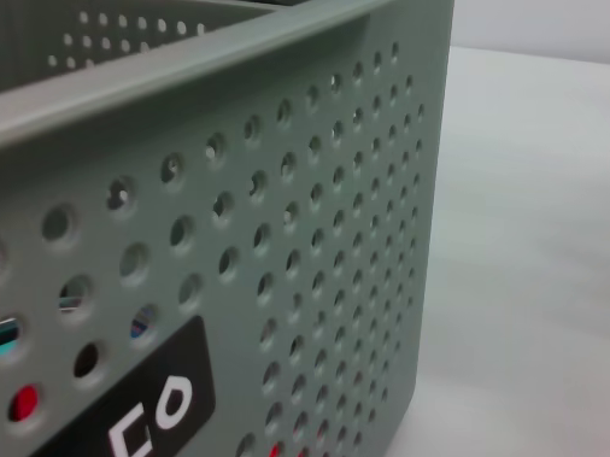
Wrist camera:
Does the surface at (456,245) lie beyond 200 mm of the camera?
yes
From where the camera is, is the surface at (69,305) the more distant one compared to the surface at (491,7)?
no
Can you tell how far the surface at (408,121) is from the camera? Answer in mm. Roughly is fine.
191 mm
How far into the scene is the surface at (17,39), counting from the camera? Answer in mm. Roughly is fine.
329 mm
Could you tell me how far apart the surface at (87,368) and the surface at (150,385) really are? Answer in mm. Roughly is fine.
12 mm
